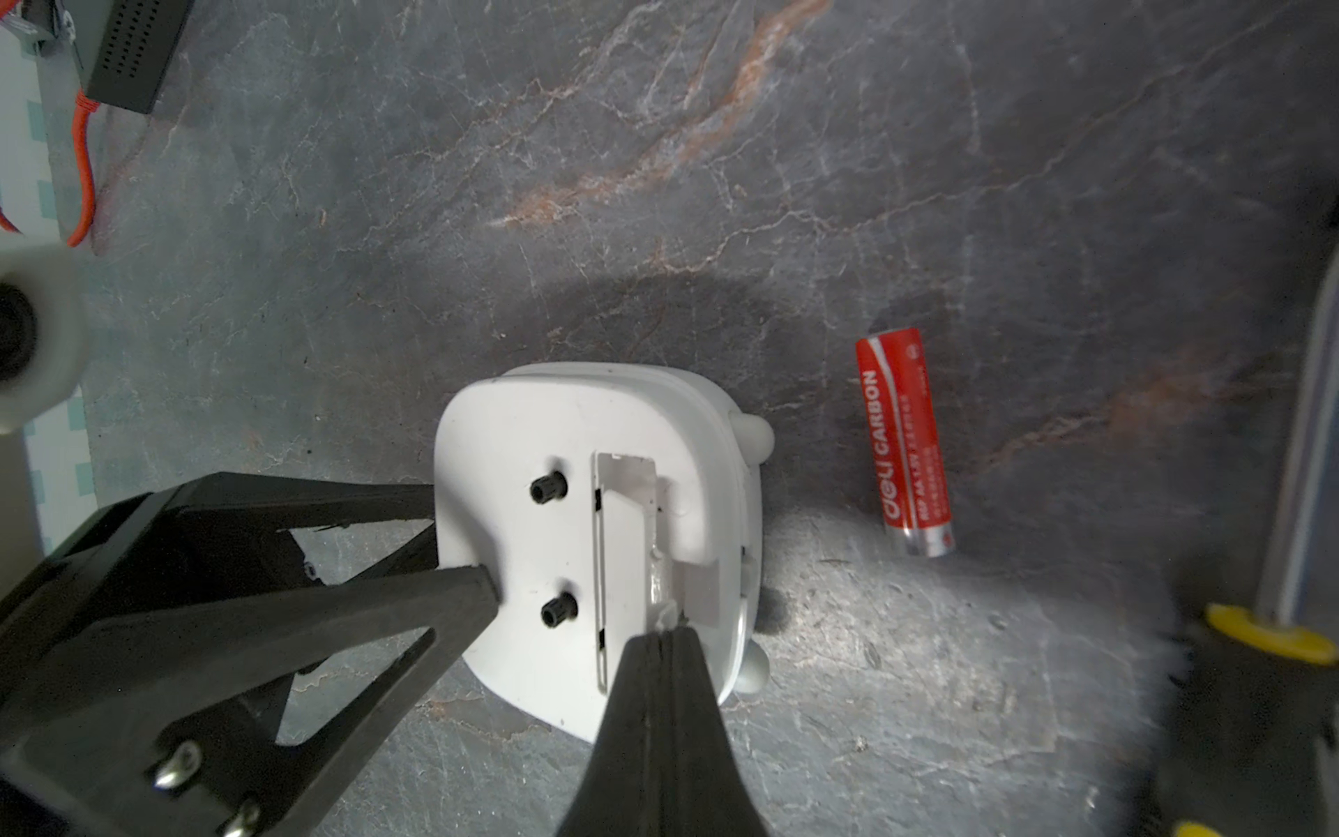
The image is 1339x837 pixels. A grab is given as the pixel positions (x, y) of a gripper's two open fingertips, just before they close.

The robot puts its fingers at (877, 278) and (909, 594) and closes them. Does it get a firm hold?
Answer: Yes

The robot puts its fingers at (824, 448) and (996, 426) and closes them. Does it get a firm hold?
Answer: Yes

